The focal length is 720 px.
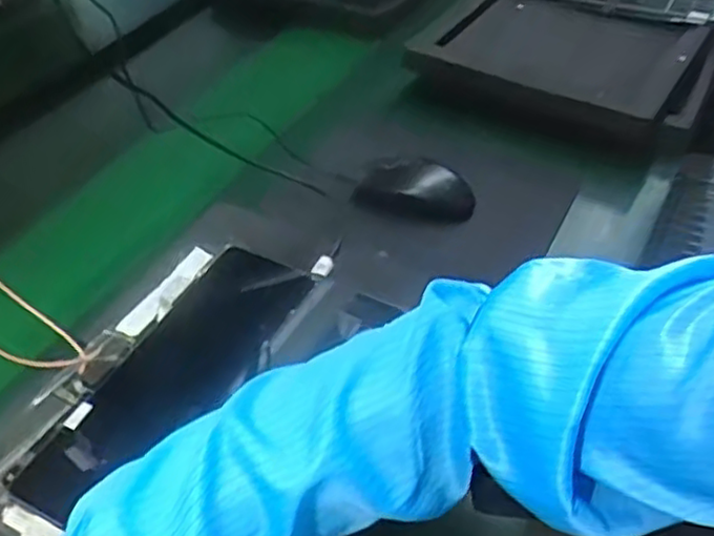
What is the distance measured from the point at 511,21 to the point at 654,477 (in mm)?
741

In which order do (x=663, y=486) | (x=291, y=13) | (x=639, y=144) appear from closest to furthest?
(x=663, y=486) < (x=639, y=144) < (x=291, y=13)

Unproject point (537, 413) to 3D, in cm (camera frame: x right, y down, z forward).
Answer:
(8.0, 6.5, 32.0)

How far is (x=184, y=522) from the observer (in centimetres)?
32.1

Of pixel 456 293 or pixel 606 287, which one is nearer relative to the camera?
pixel 606 287

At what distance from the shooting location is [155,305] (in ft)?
1.910

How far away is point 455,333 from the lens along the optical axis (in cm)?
36.1

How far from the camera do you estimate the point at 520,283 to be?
1.161ft

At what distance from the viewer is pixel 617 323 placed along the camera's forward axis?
12.29 inches

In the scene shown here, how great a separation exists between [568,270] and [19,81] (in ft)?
3.696

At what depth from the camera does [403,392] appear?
1.143 feet

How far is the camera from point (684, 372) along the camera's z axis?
294 mm

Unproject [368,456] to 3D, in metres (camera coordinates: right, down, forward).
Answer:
(0.005, 0.091, 0.349)

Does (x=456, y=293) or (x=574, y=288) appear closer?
(x=574, y=288)

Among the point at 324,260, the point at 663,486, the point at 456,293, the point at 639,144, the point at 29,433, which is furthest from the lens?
the point at 639,144

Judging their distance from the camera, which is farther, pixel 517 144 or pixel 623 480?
pixel 517 144

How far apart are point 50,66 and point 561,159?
888mm

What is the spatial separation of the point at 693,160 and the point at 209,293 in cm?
71.6

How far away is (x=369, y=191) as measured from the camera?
0.687 metres

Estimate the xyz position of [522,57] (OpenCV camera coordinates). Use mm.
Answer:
(222, -283, 965)

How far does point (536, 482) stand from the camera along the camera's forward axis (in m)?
0.334

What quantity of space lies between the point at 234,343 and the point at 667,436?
34.9 cm

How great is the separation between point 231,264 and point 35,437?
19.4 centimetres
